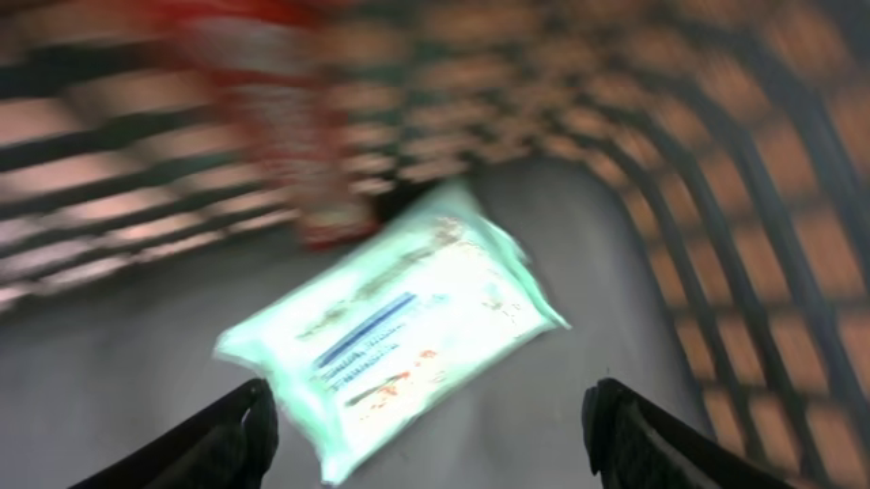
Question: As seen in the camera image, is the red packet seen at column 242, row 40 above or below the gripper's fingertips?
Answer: above

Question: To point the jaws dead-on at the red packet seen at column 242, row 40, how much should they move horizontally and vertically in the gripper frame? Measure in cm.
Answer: 3.7 centimeters to the left, then 7.1 centimeters up

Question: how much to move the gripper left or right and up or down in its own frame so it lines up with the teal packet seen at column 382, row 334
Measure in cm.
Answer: 2.1 centimeters to the left, then 4.0 centimeters down

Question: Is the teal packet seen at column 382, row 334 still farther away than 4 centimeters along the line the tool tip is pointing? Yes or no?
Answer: yes

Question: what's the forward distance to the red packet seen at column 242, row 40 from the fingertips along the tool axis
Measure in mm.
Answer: around 25 millimeters

